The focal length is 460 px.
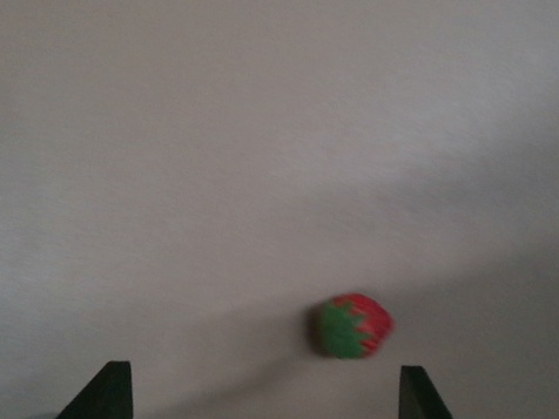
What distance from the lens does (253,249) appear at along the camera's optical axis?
0.755 feet

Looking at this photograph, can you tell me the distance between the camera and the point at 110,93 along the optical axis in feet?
0.748

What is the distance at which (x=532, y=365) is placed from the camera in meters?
0.241

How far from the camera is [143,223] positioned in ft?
0.739

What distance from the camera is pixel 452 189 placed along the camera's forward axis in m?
0.244

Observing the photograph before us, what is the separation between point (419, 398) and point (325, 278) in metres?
0.110

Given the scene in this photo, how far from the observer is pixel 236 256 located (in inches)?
9.01

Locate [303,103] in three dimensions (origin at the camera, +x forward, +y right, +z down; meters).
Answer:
(0.239, 0.013, -0.055)

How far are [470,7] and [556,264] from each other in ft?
0.500

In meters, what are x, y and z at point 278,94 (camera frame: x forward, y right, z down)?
(0.238, 0.000, -0.060)

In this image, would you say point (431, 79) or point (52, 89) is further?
point (431, 79)

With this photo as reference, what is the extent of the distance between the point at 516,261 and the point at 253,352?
0.151 meters

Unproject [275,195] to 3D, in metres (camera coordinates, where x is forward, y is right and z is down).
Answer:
(0.234, -0.002, -0.007)

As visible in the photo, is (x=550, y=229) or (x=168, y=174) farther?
(x=550, y=229)

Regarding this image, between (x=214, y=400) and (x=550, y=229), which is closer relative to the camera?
(x=214, y=400)

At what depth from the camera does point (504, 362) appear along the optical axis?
24.0cm

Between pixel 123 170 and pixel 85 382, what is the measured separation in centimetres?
10.3

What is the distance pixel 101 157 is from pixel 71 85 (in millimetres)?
39

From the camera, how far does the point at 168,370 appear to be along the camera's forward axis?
0.726 feet

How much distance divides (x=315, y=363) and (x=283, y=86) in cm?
14.3

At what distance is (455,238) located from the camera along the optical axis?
9.53 inches
